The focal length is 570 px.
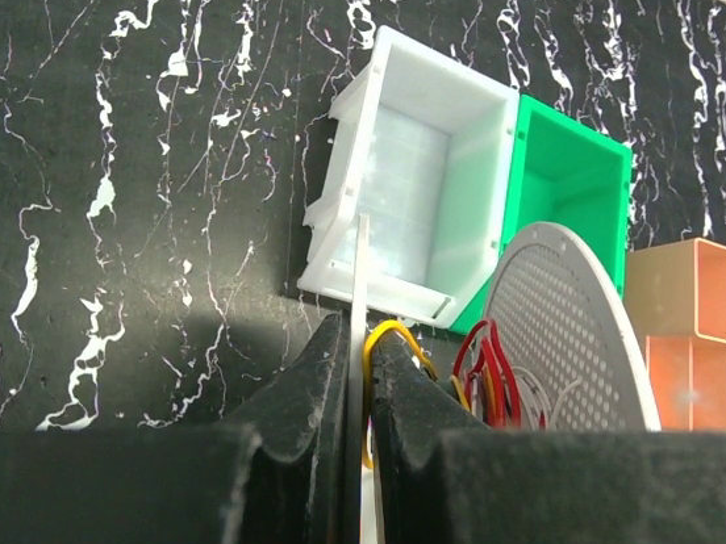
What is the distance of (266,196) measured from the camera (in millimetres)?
412

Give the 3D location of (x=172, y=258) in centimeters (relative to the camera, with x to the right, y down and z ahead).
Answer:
(-12.6, -0.9, 37.8)

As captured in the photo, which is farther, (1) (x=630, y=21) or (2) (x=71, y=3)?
(1) (x=630, y=21)

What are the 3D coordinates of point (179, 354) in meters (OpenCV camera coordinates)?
(-0.119, 0.053, 0.371)

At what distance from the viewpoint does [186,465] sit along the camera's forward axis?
3.3 centimetres

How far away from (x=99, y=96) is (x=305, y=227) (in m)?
0.163

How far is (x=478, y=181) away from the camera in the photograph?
16.81 inches

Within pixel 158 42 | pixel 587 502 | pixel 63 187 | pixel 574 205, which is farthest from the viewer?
pixel 574 205

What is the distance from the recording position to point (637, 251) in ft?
1.721

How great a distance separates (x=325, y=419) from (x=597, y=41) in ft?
2.054

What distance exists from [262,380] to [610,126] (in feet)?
1.432

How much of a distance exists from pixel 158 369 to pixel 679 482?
368mm

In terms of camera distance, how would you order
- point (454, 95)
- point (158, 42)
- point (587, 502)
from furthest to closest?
point (454, 95)
point (158, 42)
point (587, 502)

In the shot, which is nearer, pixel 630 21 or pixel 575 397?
pixel 575 397

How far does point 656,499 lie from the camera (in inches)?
1.24

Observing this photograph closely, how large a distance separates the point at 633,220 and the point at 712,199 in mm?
137

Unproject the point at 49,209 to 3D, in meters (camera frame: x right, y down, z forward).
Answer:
(-0.194, -0.039, 0.351)

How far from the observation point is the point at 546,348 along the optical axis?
16.9 centimetres

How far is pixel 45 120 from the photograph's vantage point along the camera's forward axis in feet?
1.169

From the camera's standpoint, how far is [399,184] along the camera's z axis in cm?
45.8

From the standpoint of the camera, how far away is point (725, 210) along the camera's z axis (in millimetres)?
642

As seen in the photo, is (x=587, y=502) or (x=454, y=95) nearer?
(x=587, y=502)

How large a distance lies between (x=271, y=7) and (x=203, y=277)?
0.218 m
